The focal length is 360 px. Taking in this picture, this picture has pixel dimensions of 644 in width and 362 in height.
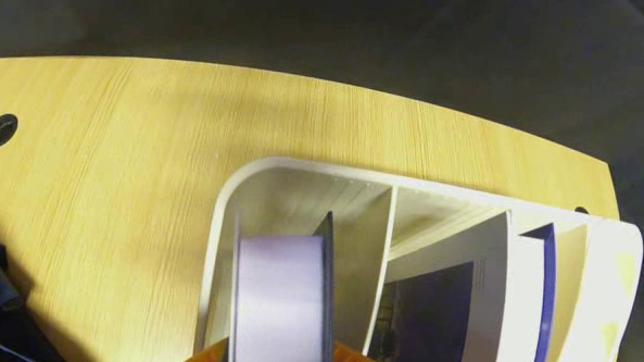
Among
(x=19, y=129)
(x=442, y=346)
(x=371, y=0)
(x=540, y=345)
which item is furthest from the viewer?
(x=19, y=129)

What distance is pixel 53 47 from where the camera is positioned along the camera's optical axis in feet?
1.009

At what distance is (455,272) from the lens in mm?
153

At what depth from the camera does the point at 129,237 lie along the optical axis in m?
0.291

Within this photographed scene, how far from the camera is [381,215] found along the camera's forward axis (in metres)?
0.183

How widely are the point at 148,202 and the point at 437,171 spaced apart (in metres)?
0.327

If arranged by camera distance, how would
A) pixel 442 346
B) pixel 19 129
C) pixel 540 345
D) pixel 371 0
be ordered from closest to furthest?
pixel 540 345, pixel 442 346, pixel 371 0, pixel 19 129

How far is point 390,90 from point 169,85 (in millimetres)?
270

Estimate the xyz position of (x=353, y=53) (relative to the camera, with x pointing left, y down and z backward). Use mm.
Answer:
(-37, -149, -341)

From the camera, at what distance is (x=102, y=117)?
0.336 metres

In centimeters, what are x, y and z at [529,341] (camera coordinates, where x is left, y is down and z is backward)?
(-8.8, 7.0, -10.9)

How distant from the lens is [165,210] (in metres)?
0.311

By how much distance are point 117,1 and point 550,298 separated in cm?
39.7

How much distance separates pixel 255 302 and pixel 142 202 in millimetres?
243

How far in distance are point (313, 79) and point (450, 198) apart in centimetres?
29.5

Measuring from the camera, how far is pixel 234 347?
0.358ft

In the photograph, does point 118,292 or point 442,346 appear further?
point 118,292

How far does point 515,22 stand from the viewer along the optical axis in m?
0.232

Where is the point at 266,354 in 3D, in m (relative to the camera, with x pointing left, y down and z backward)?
(0.018, 0.070, -0.109)

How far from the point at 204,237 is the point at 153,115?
0.170m

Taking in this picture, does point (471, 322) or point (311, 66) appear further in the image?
point (311, 66)

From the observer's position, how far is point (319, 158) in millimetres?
378

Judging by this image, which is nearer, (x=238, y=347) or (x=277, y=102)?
(x=238, y=347)
